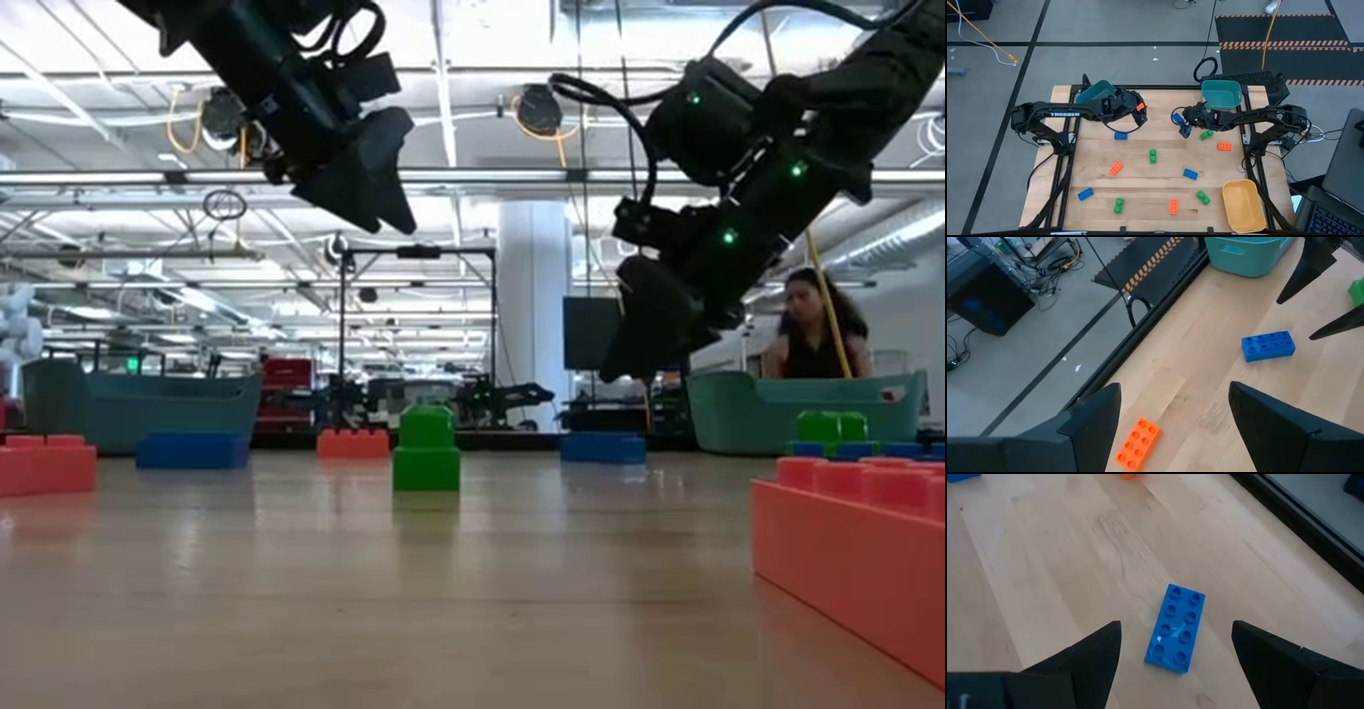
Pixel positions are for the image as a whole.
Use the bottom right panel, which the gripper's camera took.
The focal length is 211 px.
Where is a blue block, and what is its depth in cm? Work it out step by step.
Location: (1175, 627)
Edge pixels: (1165, 668), (1190, 589)
Size in the image = √((1190 - 1165)² + (668 - 589)²) = 83 px
Actual size ≈ 6.4 cm
Depth = focal length · actual size / size in the image = 211 · 6.4 / 83 = 16.3 cm
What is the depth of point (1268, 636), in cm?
8.3
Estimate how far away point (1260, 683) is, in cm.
8.2
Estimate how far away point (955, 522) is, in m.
0.203
